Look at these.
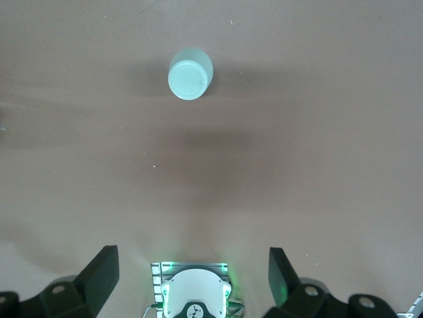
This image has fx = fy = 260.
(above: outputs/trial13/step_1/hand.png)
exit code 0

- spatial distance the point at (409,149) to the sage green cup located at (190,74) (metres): 0.462
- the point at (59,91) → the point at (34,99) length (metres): 0.051
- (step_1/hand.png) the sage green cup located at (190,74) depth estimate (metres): 0.358
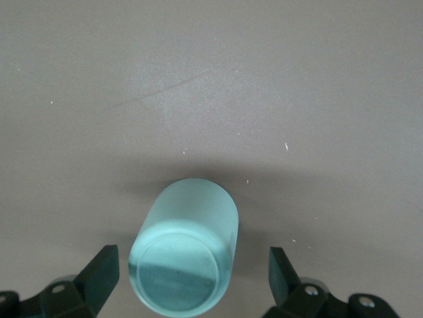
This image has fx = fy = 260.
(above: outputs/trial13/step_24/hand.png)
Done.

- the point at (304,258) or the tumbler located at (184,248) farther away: point at (304,258)
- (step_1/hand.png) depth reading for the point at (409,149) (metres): 0.507
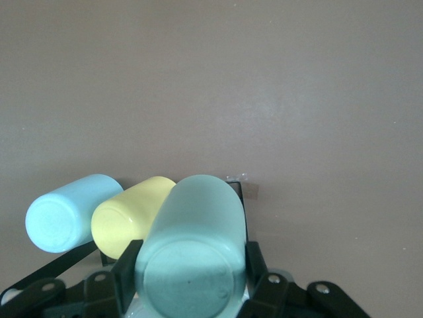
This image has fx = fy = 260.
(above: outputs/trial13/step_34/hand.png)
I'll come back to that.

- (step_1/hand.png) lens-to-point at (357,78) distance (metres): 0.441
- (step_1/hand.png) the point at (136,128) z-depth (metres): 0.481
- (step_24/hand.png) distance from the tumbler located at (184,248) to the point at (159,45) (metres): 0.157
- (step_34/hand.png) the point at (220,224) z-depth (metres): 0.133
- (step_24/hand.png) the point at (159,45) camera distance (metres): 0.203
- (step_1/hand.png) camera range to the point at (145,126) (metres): 0.479
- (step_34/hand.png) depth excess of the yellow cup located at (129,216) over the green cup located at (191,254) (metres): 0.111
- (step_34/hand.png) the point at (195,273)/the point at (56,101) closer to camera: point at (195,273)
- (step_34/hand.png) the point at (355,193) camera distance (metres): 0.371
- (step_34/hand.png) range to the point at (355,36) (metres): 0.361
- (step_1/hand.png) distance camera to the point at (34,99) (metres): 0.453
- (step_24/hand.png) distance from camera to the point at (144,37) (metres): 0.203
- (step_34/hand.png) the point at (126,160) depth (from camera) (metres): 0.396
